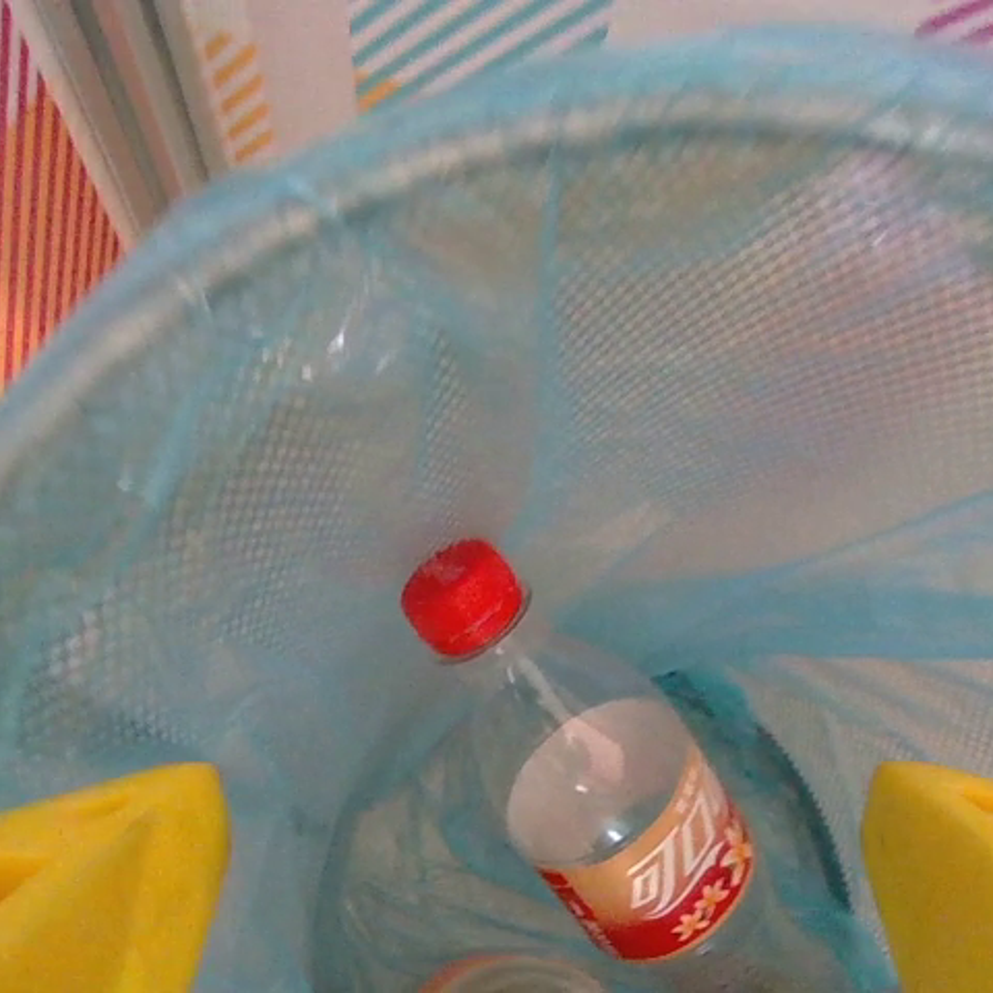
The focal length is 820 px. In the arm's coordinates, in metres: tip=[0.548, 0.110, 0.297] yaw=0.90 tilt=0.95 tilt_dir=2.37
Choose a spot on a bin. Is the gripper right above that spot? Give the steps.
Bin: at (305, 207)
Where the gripper would land: (451, 897)
Error right in the image ≈ -0.035 m
Error up in the image ≈ 0.077 m
Image right, in the arm's axes = (cos(yaw), sin(yaw)) = (cos(0.90), sin(0.90)) = (0.622, 0.783)
Image up, in the arm's axes = (-sin(yaw), cos(yaw)) = (-0.783, 0.622)
Move = error right · image right + error up · image up = -0.035 · (0.622, 0.783) + 0.077 · (-0.783, 0.622) = (-0.082, 0.020) m
Target = tip + move = (0.548, 0.110) + (-0.082, 0.020) = (0.466, 0.130) m
Length of the move = √((-0.082)² + 0.020²) = 0.084 m
Lined up (within 0.02 m)? 0.084 ≥ 0.02, so no
